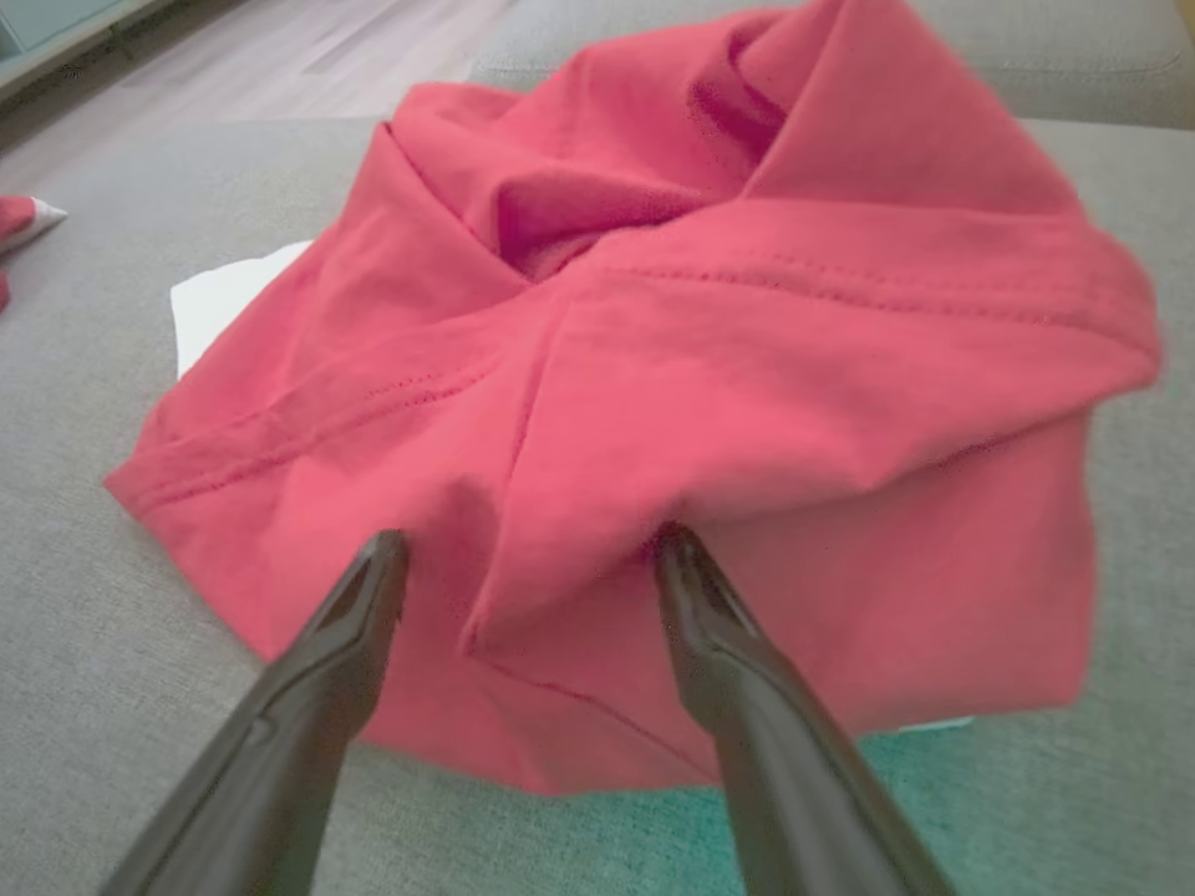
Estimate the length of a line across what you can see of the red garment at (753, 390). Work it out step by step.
True span ≈ 22.6 cm
Opposite edges: (147, 525), (1152, 302)
Span in pixels = √((1152 - 147)² + (525 - 302)²) = 1029 px
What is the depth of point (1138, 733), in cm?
11.7
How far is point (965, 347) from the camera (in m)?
0.09
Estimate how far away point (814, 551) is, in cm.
9.7
